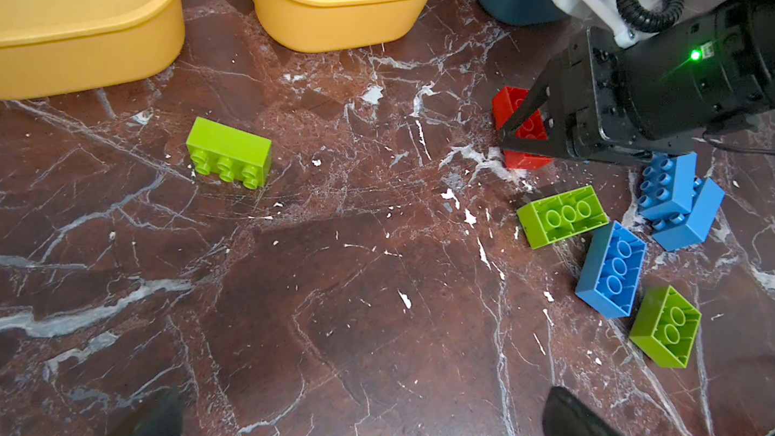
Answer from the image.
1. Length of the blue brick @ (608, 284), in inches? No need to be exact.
around 3 inches
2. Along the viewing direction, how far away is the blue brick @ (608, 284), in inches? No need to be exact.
around 11 inches
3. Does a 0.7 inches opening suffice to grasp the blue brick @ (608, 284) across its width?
no
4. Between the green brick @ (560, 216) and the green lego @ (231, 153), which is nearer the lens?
the green lego
